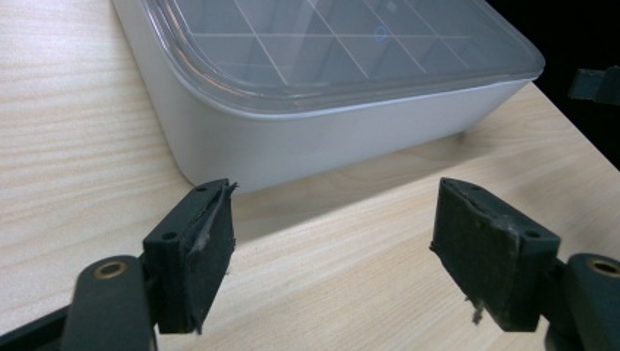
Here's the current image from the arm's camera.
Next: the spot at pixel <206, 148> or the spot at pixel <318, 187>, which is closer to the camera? the spot at pixel <206, 148>
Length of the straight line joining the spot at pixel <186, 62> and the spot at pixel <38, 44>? approximately 14.5 cm
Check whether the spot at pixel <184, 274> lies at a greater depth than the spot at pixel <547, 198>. nope
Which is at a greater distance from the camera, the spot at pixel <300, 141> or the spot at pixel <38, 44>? the spot at pixel <38, 44>
